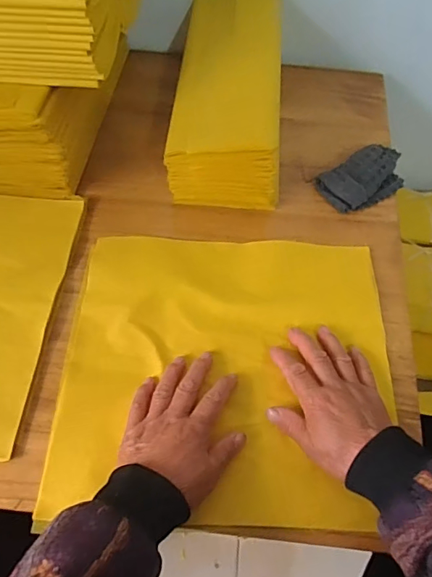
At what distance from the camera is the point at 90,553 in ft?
0.935

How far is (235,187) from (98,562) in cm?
39.5

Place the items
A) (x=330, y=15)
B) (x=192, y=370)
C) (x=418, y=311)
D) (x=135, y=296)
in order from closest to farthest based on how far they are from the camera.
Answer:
(x=192, y=370)
(x=135, y=296)
(x=418, y=311)
(x=330, y=15)

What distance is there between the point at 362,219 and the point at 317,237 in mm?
65

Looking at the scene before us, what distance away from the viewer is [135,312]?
0.479m

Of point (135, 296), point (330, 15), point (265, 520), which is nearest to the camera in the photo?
point (265, 520)

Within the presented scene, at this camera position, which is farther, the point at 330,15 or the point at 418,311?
the point at 330,15

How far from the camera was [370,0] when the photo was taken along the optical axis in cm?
113.5

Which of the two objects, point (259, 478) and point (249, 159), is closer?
point (259, 478)

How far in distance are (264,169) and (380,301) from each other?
192 mm

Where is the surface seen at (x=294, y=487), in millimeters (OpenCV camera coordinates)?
(69, 175, 395)

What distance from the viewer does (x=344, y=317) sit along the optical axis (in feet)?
1.548

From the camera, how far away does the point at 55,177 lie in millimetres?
545

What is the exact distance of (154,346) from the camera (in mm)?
465

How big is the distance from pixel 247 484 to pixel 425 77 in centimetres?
109.2

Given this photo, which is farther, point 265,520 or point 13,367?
point 13,367

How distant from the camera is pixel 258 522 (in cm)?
38.5

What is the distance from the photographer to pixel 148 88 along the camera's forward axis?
69.9 cm

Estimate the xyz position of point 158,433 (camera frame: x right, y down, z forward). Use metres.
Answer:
(-0.048, 0.123, 0.386)

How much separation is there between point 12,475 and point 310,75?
25.81 inches

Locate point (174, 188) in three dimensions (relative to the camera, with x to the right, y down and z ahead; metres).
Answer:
(-0.049, -0.119, 0.554)

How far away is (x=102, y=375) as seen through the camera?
0.448 m

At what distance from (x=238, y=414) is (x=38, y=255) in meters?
0.283
